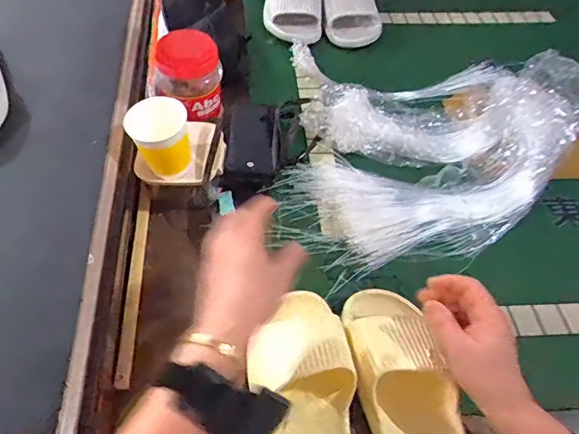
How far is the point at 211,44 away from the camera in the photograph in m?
0.654

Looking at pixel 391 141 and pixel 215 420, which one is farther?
pixel 391 141

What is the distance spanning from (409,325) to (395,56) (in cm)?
67.8

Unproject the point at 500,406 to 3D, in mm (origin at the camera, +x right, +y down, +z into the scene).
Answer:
(185, 167, 435)

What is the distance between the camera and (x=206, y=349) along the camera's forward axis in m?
0.351

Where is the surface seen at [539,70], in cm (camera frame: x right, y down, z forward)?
(41.2, -24.2, 81.7)

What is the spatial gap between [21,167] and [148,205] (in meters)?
0.167

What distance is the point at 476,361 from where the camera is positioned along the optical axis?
44.1cm

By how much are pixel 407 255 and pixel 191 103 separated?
0.365 m

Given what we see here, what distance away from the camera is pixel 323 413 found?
0.487m

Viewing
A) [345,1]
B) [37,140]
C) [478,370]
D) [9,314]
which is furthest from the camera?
[345,1]

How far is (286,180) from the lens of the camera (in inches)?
26.88

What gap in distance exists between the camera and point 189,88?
2.249 feet

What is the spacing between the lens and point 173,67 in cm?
64.2

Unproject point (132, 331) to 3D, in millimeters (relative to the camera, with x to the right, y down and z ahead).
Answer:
(-177, 129, 537)

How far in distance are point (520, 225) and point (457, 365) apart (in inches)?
13.57

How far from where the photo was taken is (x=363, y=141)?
72.5cm

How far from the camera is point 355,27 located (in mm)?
912

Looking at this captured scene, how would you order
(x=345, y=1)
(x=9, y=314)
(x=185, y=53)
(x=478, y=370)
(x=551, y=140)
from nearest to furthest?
(x=478, y=370)
(x=9, y=314)
(x=185, y=53)
(x=551, y=140)
(x=345, y=1)

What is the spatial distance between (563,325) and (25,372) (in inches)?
24.05

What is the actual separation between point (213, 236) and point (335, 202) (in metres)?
0.260

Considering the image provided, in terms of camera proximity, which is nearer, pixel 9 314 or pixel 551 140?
pixel 9 314
